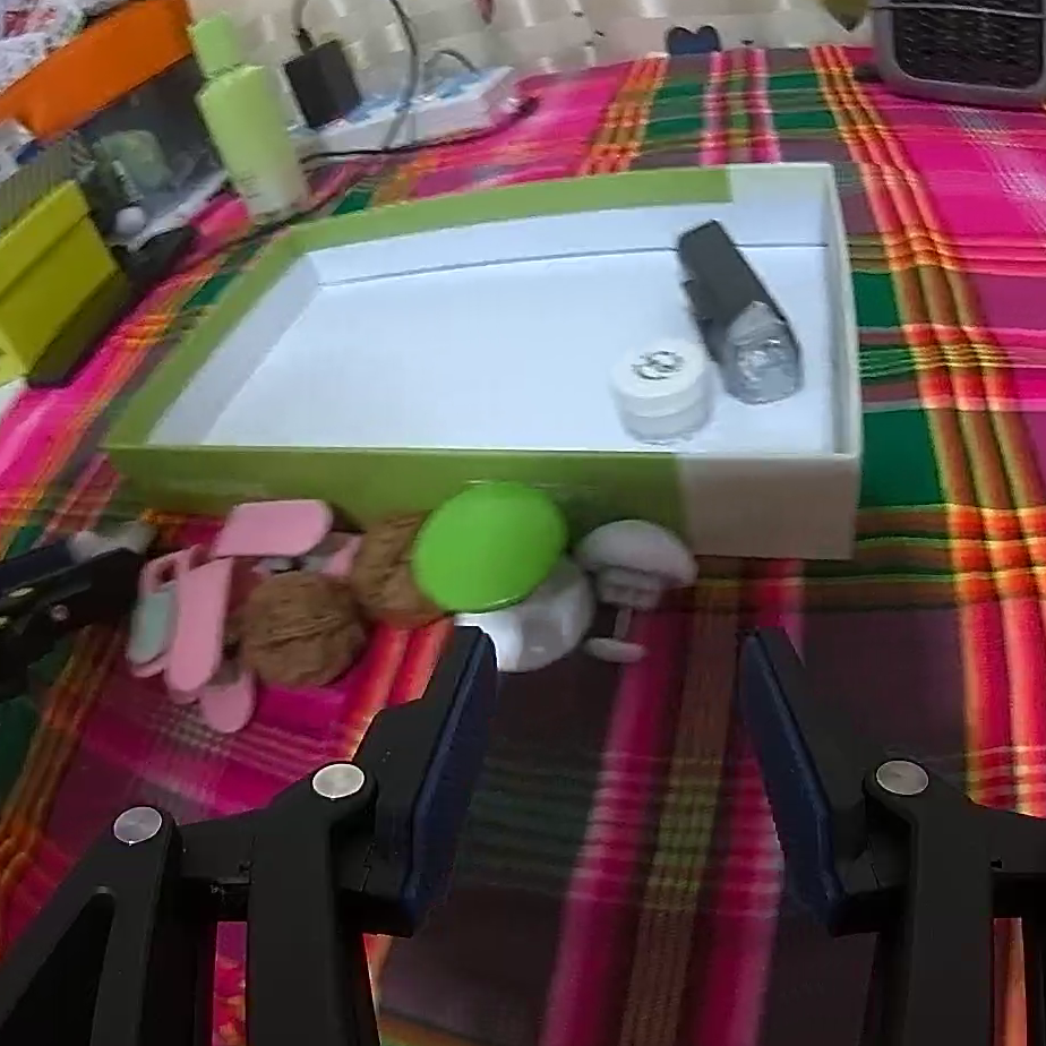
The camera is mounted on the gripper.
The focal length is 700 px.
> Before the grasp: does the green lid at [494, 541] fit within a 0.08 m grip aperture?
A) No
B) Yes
B) Yes
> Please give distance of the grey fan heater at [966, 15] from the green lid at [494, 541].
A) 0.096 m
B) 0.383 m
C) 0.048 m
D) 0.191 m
B) 0.383 m
